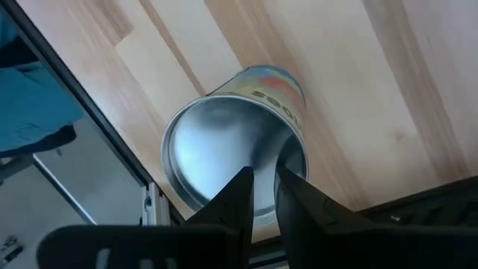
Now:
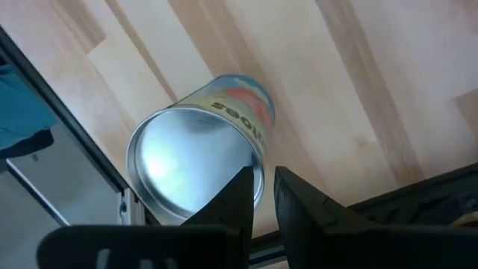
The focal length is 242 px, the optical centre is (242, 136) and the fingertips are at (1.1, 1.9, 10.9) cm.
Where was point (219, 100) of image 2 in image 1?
[257, 88]
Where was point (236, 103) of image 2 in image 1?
[274, 92]
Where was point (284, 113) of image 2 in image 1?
[316, 107]
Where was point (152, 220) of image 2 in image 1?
[176, 214]
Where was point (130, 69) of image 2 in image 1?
[157, 62]
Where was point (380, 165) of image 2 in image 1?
[420, 160]
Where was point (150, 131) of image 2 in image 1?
[185, 122]
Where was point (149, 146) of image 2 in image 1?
[184, 137]
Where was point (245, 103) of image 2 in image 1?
[282, 93]
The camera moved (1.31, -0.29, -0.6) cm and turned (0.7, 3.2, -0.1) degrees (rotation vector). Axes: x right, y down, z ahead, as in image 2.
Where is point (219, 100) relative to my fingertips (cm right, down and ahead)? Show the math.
In image 1: (257, 88)
Lens distortion: small
With the camera's turn undone = (257, 88) rotated by (-0.7, -3.2, 0.1) degrees = (244, 91)
Disparity in x = 244 - 219 = 25 px
Pixels from centre = 244 - 242 = 2 px
Depth = (focal length · move right - pixels from centre · move ahead) / disparity = (242 · 1.31 - 2 · (-0.6)) / 25 = (317.02 - (-1.2)) / 25 = 318.22 / 25 = 12.7 cm
Right of the camera = (x - centre x) · depth / focal length = (219 - 242) · 12.7 / 242 = -1.2 cm
Down from the camera = (y - centre y) · depth / focal length = (100 - 136) · 12.7 / 242 = -1.9 cm
From the fingertips = (right, down, depth) - fingertips = (-1.2, -1.9, 12.7) - (1.1, 1.9, 10.9) = (-2.3, -3.8, 1.8) cm
Between the fingers? no
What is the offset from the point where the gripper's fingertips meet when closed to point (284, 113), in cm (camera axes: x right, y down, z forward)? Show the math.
In image 1: (316, 107)
Lens distortion: small
With the camera's turn undone = (316, 107) rotated by (-0.7, -3.2, 0.1) degrees = (301, 111)
Disparity in x = 301 - 284 = 17 px
Pixels from centre = 301 - 242 = 59 px
Depth = (focal length · move right - pixels from centre · move ahead) / disparity = (242 · 1.31 - 59 · (-0.6)) / 17 = (317.02 - (-35.4)) / 17 = 352.42 / 17 = 20.7 cm
Right of the camera = (x - centre x) · depth / focal length = (284 - 242) · 20.7 / 242 = 3.6 cm
Down from the camera = (y - centre y) · depth / focal length = (113 - 136) · 20.7 / 242 = -2.0 cm
From the fingertips = (right, down, depth) - fingertips = (3.6, -2.0, 20.7) - (1.1, 1.9, 10.9) = (2.5, -3.9, 9.8) cm
Between the fingers? no
